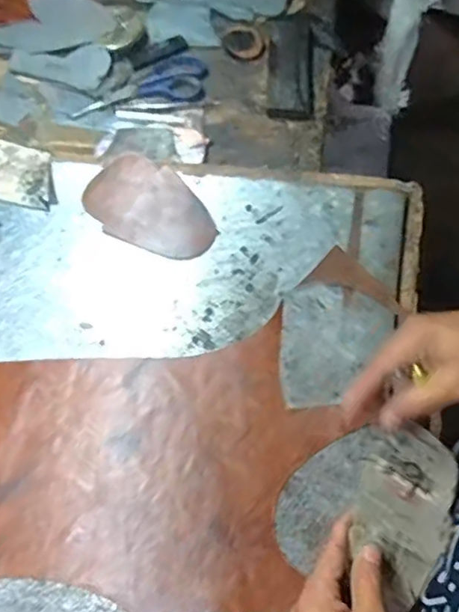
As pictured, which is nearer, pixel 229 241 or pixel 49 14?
pixel 229 241

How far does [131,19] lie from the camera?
779 mm

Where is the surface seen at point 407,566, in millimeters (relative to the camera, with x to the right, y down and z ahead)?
(134, 196, 422)

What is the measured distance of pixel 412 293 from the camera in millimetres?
587

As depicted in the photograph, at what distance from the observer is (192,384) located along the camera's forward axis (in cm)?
55.9

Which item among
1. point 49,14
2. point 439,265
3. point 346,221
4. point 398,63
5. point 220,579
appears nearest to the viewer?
point 220,579

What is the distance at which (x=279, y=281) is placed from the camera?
0.601 meters

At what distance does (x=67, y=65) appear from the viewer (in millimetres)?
769

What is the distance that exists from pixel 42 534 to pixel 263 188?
16.22 inches

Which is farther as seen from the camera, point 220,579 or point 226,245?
point 226,245

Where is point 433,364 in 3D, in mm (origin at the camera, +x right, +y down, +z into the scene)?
(146, 43, 413)

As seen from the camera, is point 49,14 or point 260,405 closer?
point 260,405

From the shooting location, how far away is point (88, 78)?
30.00 inches

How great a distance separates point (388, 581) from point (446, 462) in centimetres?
11.1

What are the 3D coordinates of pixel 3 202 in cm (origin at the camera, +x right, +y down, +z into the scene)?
(-25.1, -11.3, 66.3)

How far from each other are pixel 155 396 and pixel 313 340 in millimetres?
163

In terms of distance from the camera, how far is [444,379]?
1.345ft

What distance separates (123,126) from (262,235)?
24.4 cm

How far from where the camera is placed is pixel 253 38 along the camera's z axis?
795 mm

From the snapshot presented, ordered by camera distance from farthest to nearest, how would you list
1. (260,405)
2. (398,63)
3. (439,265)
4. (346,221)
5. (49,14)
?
(439,265)
(398,63)
(49,14)
(346,221)
(260,405)

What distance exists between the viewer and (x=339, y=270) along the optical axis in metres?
0.575

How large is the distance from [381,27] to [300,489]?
0.914 m

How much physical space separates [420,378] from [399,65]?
81.1 cm
